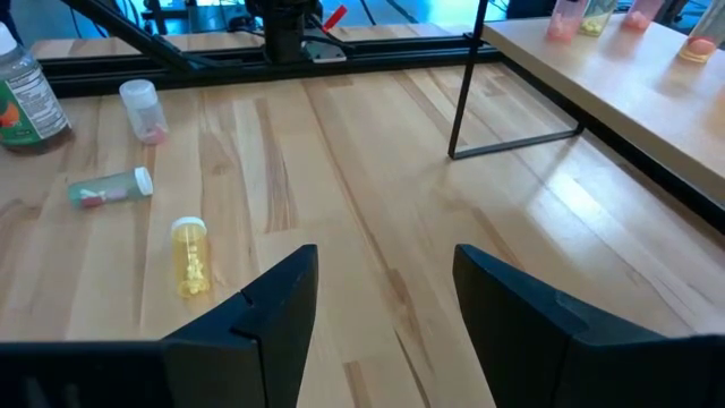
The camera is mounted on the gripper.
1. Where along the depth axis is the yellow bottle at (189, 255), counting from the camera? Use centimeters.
Approx. 29.7 cm.
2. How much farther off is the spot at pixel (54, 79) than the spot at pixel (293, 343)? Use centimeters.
Approx. 37.4 cm.
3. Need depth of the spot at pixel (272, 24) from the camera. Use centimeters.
Approx. 49.1 cm.
